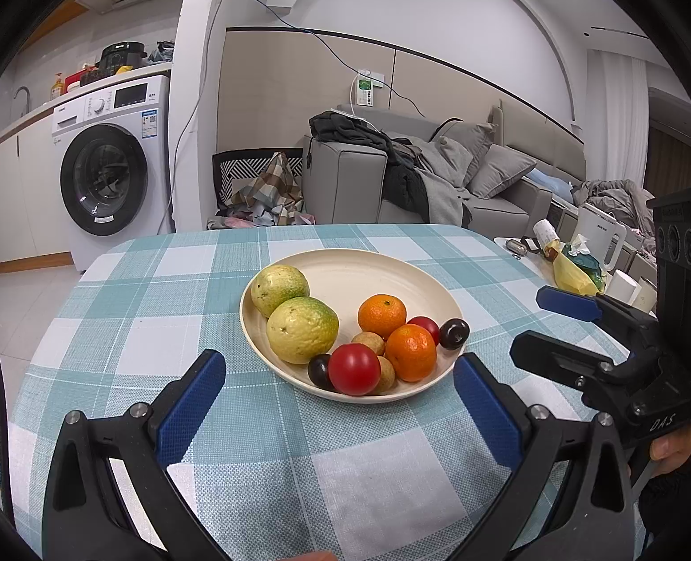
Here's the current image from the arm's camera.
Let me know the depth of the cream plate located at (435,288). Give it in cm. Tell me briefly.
27.5 centimetres from the camera.
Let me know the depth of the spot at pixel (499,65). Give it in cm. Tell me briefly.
134.6 centimetres from the camera.
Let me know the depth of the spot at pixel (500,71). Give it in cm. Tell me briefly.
138.1 centimetres from the camera.
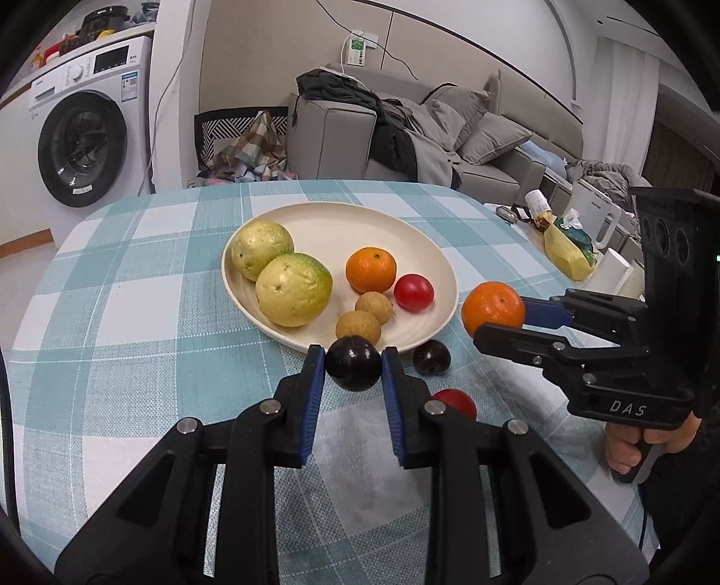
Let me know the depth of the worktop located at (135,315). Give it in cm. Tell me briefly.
16.8 centimetres from the camera.
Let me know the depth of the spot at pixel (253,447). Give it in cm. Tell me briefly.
6.2 centimetres from the camera.
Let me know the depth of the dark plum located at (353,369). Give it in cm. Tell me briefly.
11.3 centimetres from the camera.
